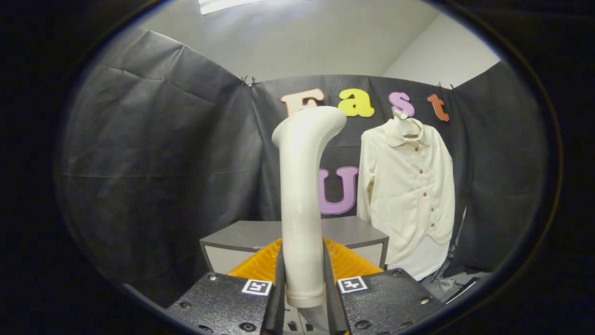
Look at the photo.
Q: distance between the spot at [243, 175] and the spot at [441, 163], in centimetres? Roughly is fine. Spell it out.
ninety-one centimetres

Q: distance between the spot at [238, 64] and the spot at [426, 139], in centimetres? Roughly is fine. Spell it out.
two hundred forty-four centimetres

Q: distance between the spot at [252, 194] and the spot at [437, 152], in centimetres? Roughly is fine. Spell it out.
eighty-nine centimetres

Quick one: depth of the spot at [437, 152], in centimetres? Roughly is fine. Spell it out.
fifty-one centimetres

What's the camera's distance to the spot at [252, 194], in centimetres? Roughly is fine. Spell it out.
seventy-eight centimetres

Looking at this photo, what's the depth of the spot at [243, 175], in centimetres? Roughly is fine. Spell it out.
seventy-six centimetres

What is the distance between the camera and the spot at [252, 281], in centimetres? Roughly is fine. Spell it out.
seven centimetres

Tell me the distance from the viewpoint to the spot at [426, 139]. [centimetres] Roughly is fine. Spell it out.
fifty-two centimetres

